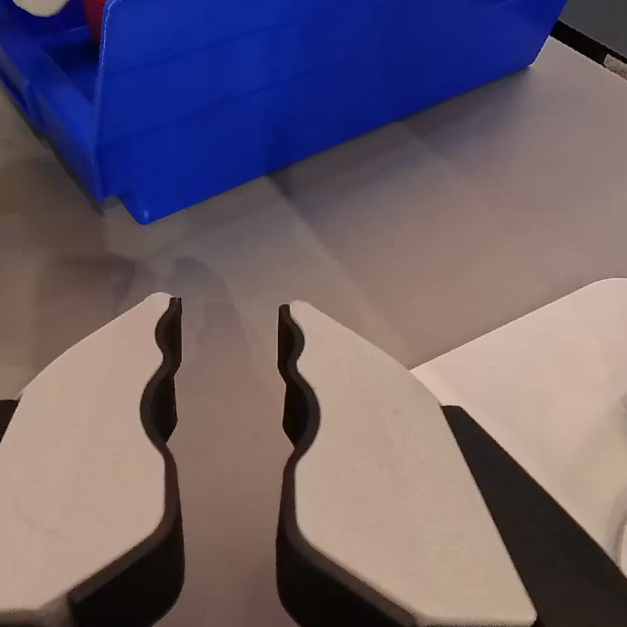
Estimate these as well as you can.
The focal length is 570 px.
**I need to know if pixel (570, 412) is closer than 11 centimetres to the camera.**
no

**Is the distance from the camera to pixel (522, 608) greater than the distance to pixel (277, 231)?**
no

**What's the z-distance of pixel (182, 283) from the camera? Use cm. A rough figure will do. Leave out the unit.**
23

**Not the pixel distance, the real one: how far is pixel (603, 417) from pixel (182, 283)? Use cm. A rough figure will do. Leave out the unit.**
16

